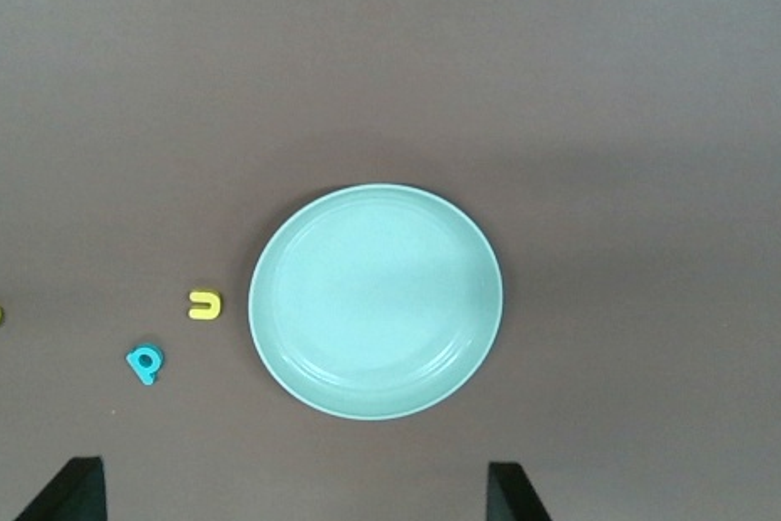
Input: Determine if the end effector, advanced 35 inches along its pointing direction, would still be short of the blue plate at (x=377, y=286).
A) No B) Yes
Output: A) No
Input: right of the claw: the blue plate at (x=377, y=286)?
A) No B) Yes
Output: B) Yes
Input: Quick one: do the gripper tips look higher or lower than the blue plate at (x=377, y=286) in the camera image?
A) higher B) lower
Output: B) lower
